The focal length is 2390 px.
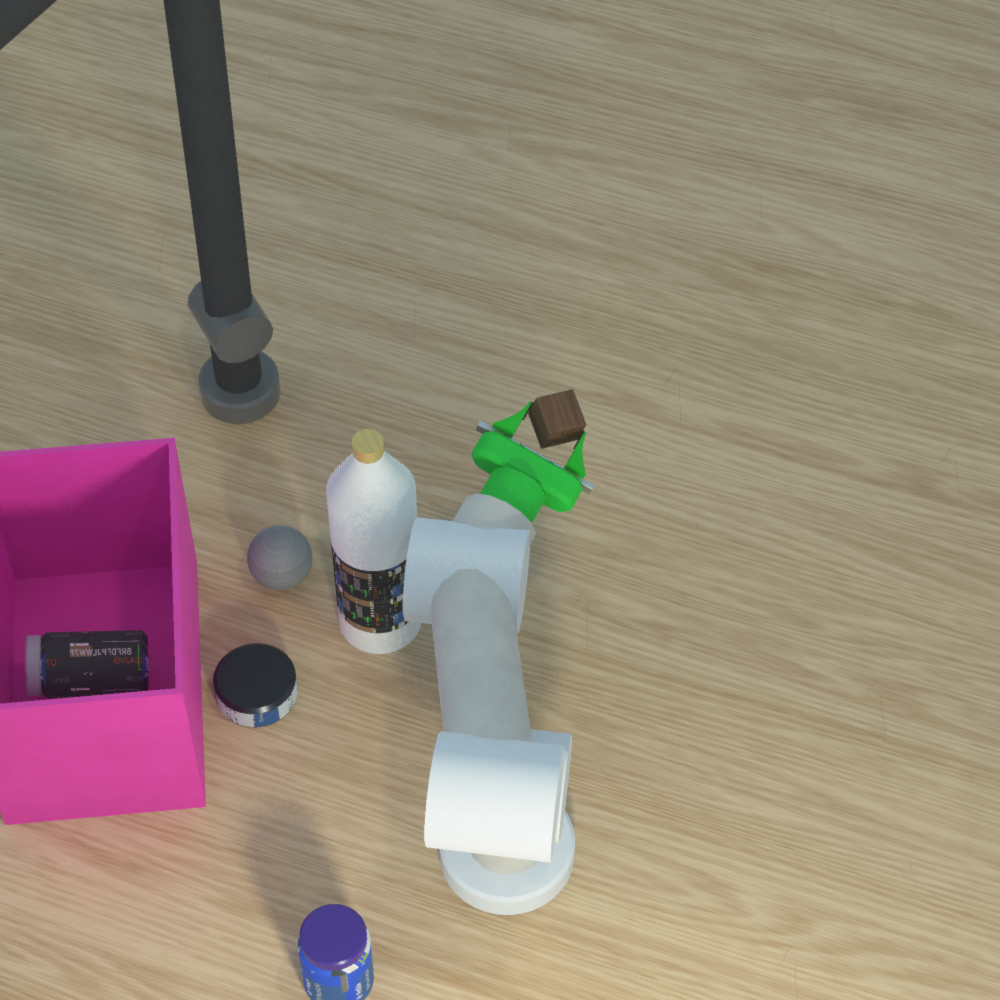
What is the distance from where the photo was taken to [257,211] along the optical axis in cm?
286.9

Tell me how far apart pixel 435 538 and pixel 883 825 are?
21.32 inches

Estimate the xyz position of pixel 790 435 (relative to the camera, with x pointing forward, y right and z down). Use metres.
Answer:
(2.673, 0.325, -0.072)

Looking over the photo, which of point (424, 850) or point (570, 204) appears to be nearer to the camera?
point (424, 850)

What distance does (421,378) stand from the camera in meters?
2.720

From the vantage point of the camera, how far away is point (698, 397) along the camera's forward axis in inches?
106.47

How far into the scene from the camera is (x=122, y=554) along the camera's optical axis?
2.538 metres

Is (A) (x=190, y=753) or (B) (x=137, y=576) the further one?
(B) (x=137, y=576)

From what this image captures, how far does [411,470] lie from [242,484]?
18.7cm

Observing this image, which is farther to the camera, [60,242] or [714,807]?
[60,242]

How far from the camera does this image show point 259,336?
2.584 m

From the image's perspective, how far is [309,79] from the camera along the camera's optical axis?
2.999 m

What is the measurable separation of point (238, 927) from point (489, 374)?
72.9 centimetres

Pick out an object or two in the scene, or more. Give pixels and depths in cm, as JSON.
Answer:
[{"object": "can", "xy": [255, 685], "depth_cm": 244.1}, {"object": "cube", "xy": [557, 418], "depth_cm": 237.2}]

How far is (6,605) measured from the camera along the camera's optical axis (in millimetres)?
2477

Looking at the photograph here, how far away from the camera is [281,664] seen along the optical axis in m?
2.456

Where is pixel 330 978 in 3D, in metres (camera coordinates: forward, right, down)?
(2.206, -0.156, 0.442)

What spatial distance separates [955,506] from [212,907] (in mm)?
916
